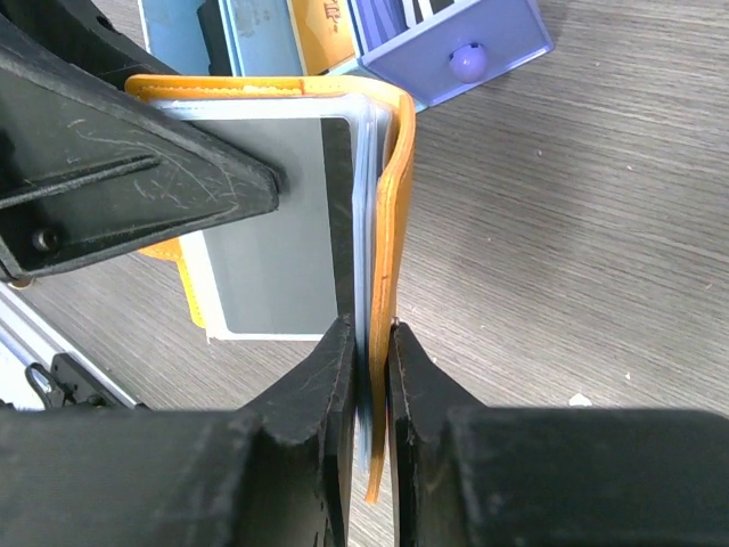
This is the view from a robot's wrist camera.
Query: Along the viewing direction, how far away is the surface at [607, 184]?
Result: about 240 mm
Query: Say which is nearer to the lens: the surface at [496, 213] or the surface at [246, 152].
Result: the surface at [246, 152]
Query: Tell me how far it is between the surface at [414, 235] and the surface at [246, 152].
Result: about 159 mm
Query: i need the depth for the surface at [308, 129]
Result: about 148 mm
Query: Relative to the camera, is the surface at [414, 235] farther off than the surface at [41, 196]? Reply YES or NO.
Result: YES
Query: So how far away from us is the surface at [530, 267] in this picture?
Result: about 262 mm
